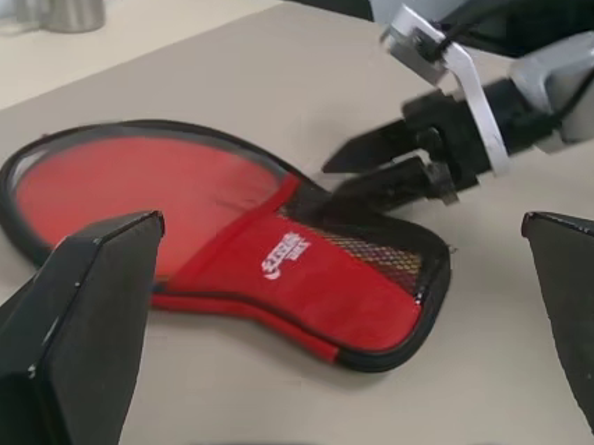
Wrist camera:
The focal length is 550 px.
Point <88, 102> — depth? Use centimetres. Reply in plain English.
Approximately 48.9 cm.
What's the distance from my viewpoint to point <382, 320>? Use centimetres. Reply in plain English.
The depth is 27.7 cm.
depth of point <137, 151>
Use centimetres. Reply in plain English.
Maybe 39.6 cm.
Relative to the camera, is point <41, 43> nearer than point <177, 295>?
Nope.
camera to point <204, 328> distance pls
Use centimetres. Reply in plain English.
Approximately 28.4 cm.
